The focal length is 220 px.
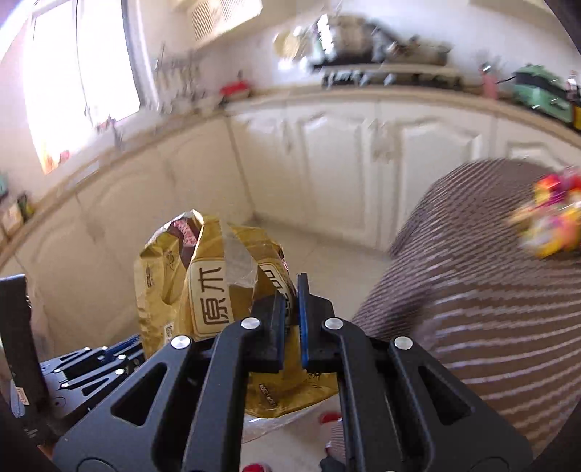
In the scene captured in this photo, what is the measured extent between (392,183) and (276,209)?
0.717m

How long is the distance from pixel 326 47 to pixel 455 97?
2.080ft

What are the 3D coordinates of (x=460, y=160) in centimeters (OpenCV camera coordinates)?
(55.0, -20.8, 56.3)

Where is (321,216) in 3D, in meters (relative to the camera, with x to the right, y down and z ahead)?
(0.146, -0.038, 1.125)

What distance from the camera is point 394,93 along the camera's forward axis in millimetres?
576

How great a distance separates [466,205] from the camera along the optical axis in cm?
18.4

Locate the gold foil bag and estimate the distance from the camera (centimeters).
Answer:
(203,276), 10.8 centimeters

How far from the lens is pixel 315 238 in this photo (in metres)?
1.302

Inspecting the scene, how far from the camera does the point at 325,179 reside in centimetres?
97.2

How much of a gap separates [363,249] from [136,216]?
1.111 m

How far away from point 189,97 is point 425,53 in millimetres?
1555

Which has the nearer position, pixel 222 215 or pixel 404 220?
pixel 404 220

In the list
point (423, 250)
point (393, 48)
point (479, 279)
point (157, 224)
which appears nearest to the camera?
point (479, 279)

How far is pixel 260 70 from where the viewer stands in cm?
140.3

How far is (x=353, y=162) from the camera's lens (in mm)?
840

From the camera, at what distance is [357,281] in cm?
98.7

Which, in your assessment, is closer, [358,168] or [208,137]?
[358,168]

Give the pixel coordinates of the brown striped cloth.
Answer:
(490, 308)

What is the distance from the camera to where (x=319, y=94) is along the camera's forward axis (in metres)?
0.742
